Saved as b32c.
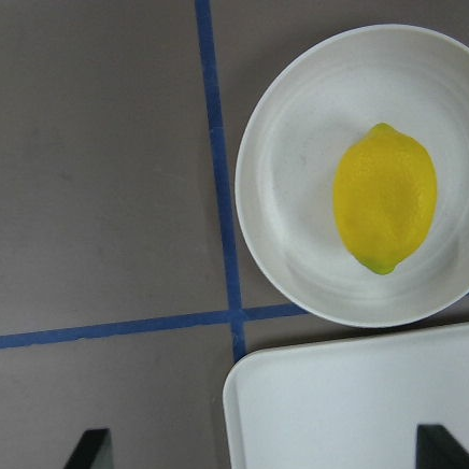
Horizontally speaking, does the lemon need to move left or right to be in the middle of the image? left
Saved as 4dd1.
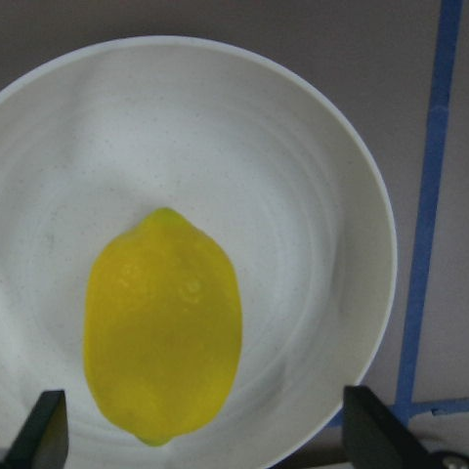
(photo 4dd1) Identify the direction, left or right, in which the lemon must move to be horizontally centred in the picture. right
